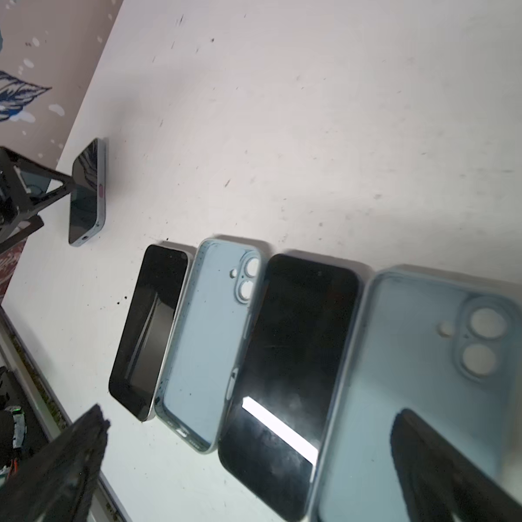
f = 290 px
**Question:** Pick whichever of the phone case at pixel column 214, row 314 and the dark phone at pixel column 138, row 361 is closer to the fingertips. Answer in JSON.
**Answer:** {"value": "phone case"}

